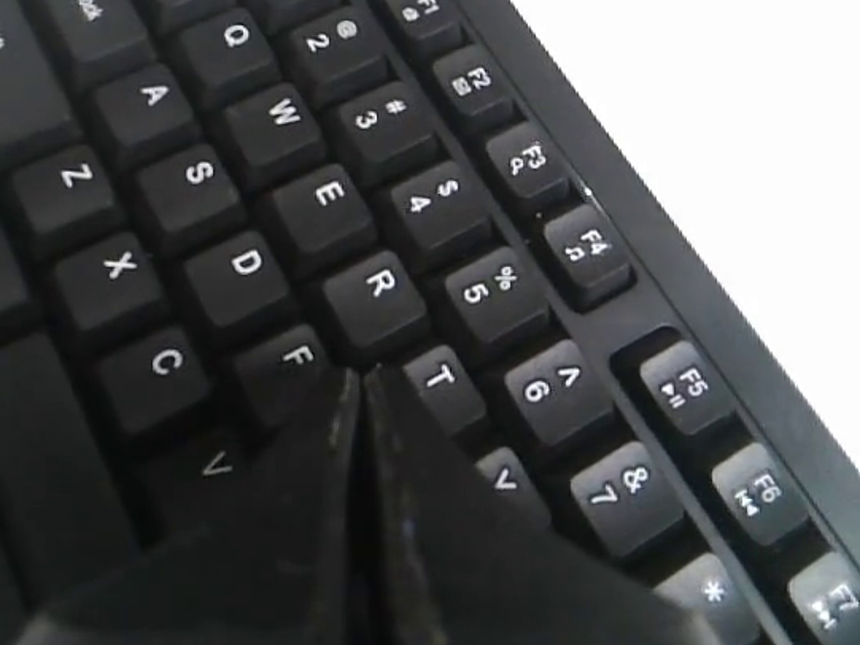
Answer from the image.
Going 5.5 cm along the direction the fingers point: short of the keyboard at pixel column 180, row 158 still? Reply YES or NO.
NO
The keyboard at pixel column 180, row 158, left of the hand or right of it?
Should be left.
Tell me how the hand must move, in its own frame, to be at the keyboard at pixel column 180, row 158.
Go 3.2 cm to the left, 3.9 cm up and 3.7 cm forward.
